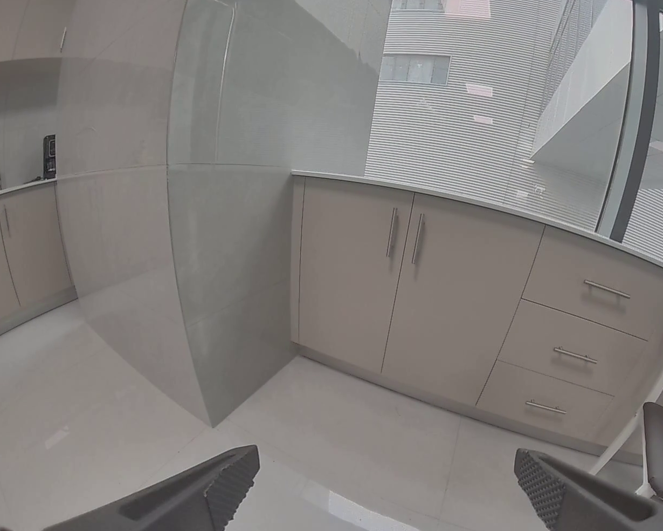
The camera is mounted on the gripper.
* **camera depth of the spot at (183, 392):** 0.841 m.
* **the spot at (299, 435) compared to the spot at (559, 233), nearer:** The spot at (559, 233).
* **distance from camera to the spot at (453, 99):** 1.109 m.
